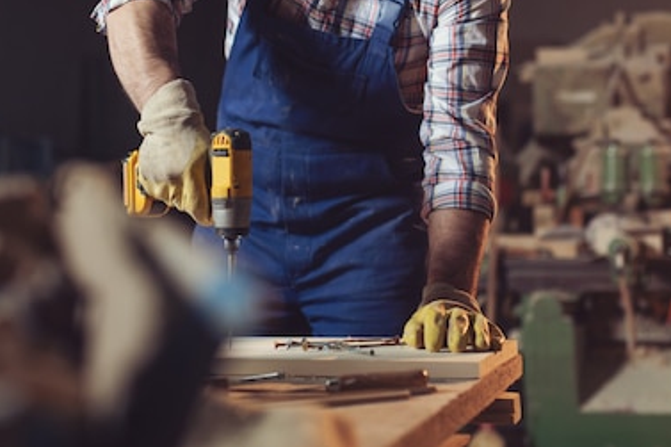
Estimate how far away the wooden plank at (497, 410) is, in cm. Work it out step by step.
Opposite edges: (473, 419), (521, 418)
Actual size ≈ 6.8 cm
Size in pixels = √((521 - 473)² + (419 - 418)²) = 48 px
Focal length ≈ 1440 px
Distance = focal length × actual size / size in pixels = 1440 × 6.8 / 48 = 204.0 cm
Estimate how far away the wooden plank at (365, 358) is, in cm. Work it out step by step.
Opposite edges: (217, 358), (507, 360)
Actual size ≈ 36.5 cm
Size in pixels = √((507 - 217)² + (360 - 358)²) = 290 px
Distance = focal length × actual size / size in pixels = 1440 × 36.5 / 290 = 181.2 cm
